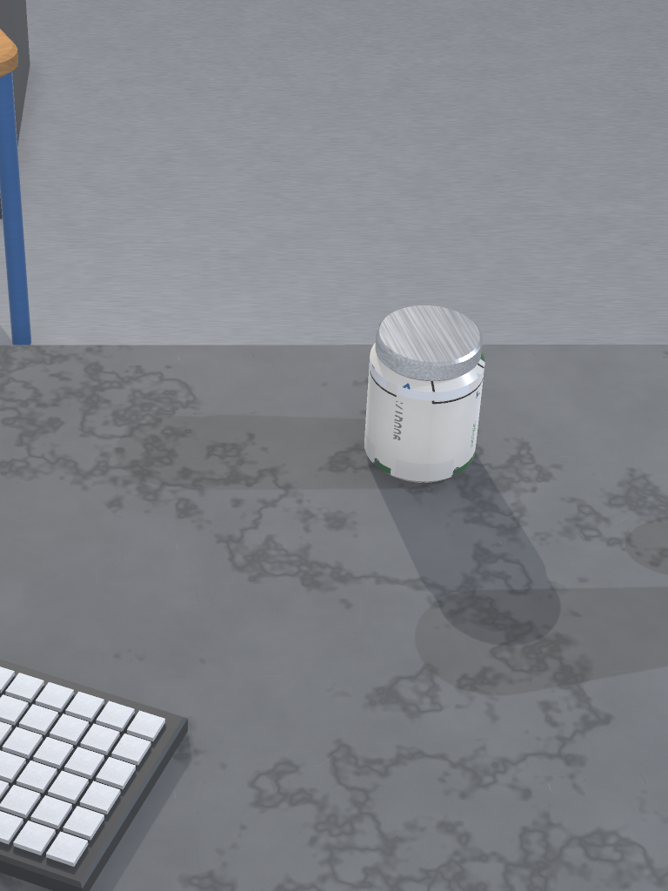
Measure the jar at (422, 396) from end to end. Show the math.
Actual size ≈ 11.7 cm
Edge pixels: (413, 481), (433, 305)
Apparent size = √((433 − 413)² + (481 − 305)²) = 177 px
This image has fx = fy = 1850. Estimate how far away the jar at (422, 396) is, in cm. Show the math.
Depth = focal length × actual size ÷ apparent size = 1850 × 11.7 ÷ 177 = 122.3 cm
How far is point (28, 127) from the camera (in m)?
3.21
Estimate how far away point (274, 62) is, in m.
3.45
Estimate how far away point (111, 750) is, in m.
1.02
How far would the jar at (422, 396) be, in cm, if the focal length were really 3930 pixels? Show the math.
Depth = focal length × actual size ÷ apparent size = 3930 × 11.7 ÷ 177 = 259.8 cm
